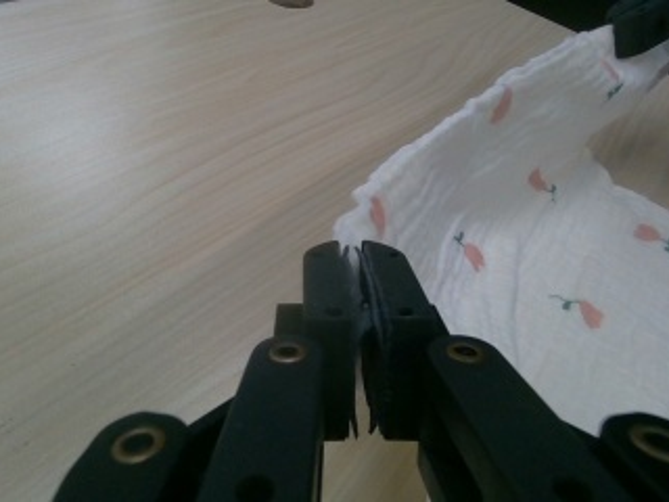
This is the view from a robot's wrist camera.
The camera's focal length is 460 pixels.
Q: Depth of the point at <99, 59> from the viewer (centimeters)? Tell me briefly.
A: The point at <99, 59> appears at a camera distance of 29.4cm.
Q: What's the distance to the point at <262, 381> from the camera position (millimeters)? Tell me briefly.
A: The point at <262, 381> appears at a camera distance of 65mm.
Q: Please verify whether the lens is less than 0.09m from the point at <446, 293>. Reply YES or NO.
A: NO
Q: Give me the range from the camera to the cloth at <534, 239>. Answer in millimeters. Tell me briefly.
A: The camera is separated from the cloth at <534, 239> by 263mm.
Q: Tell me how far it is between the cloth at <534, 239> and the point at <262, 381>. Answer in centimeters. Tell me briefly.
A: The point at <262, 381> lies at a distance from the cloth at <534, 239> of about 23.5cm.
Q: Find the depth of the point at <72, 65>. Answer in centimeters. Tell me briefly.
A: The camera is separated from the point at <72, 65> by 28.3cm.
